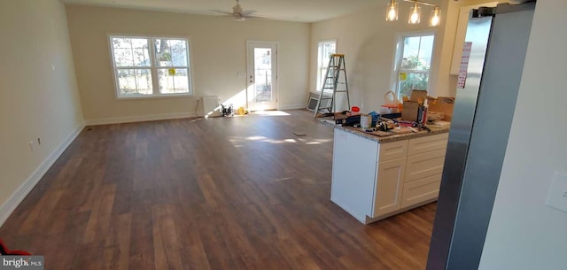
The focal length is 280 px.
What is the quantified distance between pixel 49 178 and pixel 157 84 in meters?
3.66

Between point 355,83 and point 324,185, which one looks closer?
point 324,185

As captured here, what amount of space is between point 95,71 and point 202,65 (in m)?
2.26

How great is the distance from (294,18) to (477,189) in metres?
6.91

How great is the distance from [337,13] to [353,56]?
3.38 feet

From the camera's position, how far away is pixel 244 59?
7.44m

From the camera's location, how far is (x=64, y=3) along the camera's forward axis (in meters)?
5.45

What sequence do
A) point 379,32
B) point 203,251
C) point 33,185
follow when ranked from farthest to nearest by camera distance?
point 379,32 → point 33,185 → point 203,251

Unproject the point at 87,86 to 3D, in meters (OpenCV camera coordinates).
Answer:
(-4.20, -1.04, 6.09)

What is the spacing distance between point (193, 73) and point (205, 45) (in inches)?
29.3

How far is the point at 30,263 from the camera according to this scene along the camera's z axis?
5.01 ft

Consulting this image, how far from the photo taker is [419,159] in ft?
8.43

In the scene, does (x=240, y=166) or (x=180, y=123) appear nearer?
(x=240, y=166)

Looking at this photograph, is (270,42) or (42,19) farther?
(270,42)

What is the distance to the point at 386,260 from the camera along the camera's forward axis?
82.3 inches

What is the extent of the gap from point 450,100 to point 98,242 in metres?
3.57

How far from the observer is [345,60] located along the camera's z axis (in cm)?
688

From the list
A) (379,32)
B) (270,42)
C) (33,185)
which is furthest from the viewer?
(270,42)

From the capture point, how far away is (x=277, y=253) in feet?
7.07

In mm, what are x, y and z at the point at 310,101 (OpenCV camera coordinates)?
(784, -977, 8250)

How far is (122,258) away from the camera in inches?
82.4

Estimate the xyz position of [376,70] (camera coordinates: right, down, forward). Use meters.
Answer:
(1.93, -1.35, 5.94)

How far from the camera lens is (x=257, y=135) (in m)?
5.49
